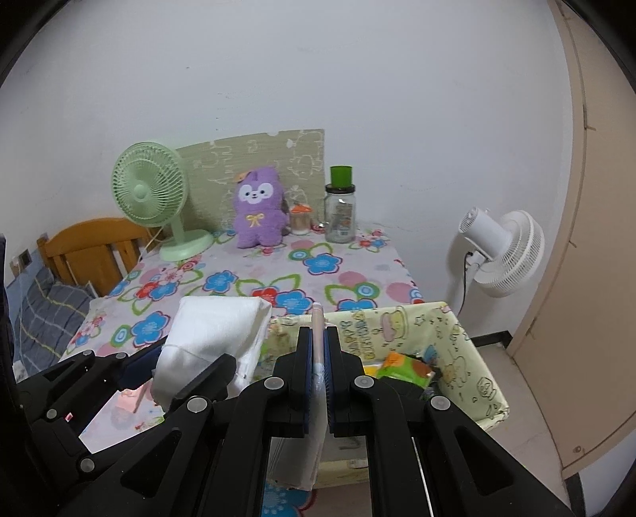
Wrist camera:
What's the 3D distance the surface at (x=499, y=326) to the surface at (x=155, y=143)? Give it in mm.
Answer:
It comes to 1563 mm.
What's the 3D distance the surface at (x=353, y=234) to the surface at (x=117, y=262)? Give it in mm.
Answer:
It comes to 935 mm.
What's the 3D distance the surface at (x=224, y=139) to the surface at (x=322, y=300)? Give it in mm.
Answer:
It comes to 528 mm.
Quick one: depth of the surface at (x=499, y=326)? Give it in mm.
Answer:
Estimated at 1011 mm.
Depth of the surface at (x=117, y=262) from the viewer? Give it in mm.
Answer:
About 768 mm from the camera.
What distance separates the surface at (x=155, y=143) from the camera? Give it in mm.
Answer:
391 mm.
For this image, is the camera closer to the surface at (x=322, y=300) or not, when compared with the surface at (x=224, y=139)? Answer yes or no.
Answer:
yes
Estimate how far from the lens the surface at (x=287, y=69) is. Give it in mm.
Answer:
That's 484 mm.
